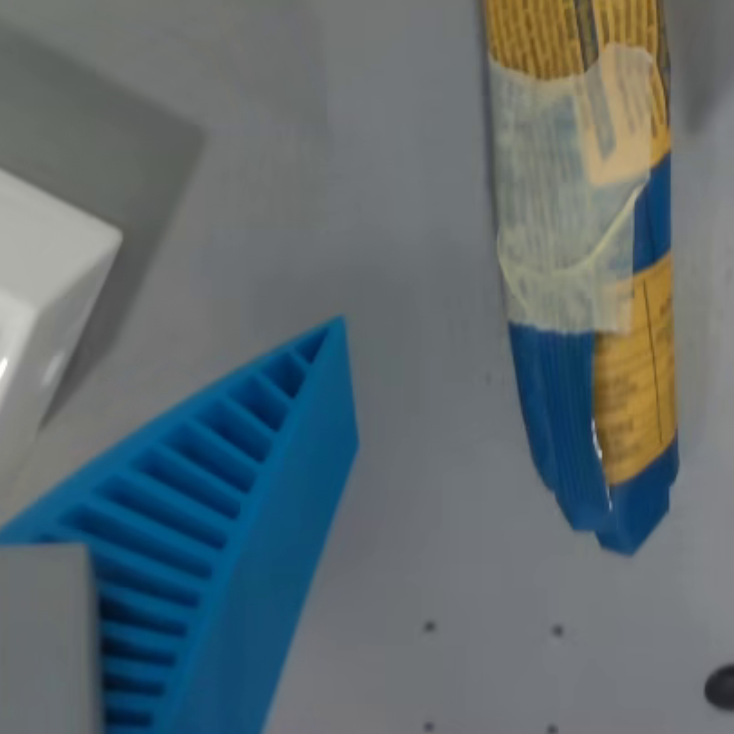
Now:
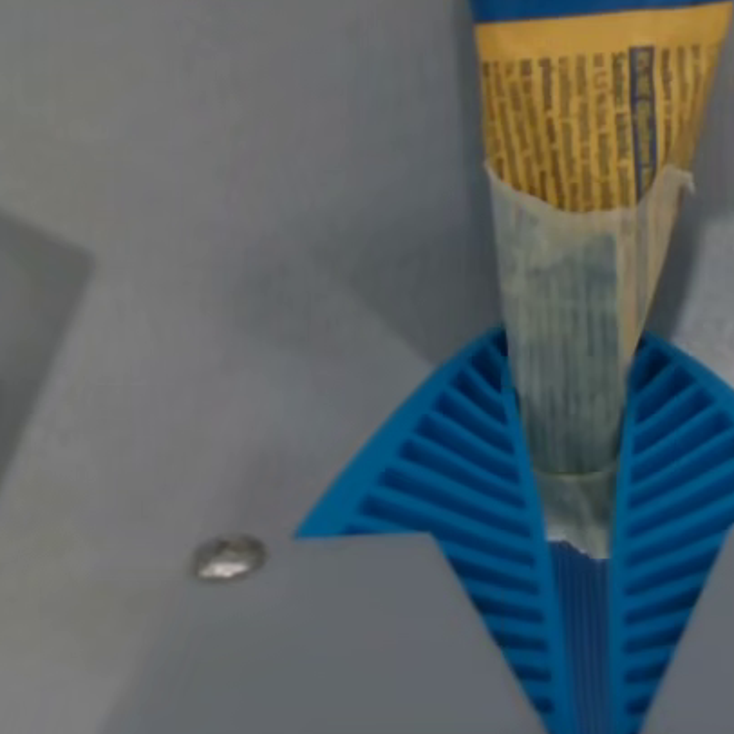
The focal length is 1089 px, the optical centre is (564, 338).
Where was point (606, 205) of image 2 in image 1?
[565, 73]
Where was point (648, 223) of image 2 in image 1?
[602, 86]
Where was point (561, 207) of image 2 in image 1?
[539, 77]
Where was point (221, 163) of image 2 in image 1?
[289, 62]
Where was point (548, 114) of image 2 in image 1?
[526, 11]
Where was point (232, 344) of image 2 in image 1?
[295, 203]
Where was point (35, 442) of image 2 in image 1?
[146, 281]
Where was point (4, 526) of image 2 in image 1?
[120, 351]
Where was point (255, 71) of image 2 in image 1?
out of view
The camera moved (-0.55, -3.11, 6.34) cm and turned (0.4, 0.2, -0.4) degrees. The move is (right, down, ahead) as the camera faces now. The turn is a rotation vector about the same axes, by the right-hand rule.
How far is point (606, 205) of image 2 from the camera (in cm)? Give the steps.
In image 1: (565, 73)
Lens distortion: small
Without the rotation = (565, 73) rotated by (-0.4, -0.2, 0.4) degrees = (563, 81)
Disparity in y = 81 − 205 = -124 px
Pixels from centre = 81 − 338 = -257 px
Depth = (focal length × move down − pixels from centre × move ahead) / disparity = (1089 × (-3.11) − (-257) × 6.34) / (-124) = (-3386.79 − (-1629.38)) / (-124) = -1757.41 / (-124) = 14.2 cm
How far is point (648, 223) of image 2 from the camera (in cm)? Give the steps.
In image 1: (602, 86)
Lens distortion: small
Without the rotation = (602, 86) rotated by (-0.4, -0.2, 0.4) degrees = (600, 94)
Disparity in y = 94 − 223 = -129 px
Pixels from centre = 94 − 338 = -244 px
Depth = (focal length × move down − pixels from centre × move ahead) / disparity = (1089 × (-3.11) − (-244) × 6.34) / (-129) = (-3386.79 − (-1546.96)) / (-129) = -1839.83 / (-129) = 14.3 cm
